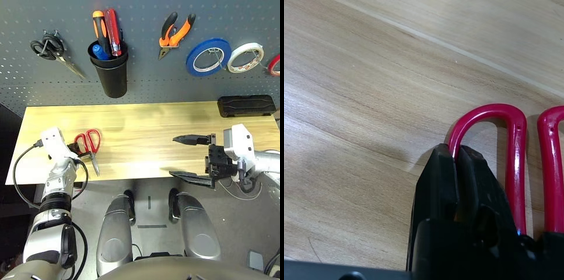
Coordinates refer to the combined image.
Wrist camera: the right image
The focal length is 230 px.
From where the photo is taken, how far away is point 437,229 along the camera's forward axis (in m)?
0.061

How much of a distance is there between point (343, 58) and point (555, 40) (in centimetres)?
13.4

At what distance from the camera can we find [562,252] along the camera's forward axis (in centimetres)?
6.0

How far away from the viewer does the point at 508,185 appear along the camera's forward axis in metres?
0.110

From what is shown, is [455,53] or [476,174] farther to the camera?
[455,53]

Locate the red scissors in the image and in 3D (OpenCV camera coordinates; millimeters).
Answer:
[555, 169], at (62, 14, 105)

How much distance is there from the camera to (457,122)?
11.9 centimetres

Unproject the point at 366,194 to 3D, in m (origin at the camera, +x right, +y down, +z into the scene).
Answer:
(-0.030, 0.028, 0.121)

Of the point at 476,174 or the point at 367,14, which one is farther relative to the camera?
the point at 367,14

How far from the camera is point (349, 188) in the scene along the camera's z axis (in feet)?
0.400

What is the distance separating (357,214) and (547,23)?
0.165 metres

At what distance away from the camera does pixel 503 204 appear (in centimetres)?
7.6

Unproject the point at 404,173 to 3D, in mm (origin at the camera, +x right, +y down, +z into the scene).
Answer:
(-11, 18, 124)

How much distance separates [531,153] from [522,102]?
0.030 meters

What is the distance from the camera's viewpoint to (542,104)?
0.435ft

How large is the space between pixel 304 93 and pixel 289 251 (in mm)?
83

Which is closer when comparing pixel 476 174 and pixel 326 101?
pixel 476 174

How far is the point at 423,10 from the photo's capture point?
0.148m
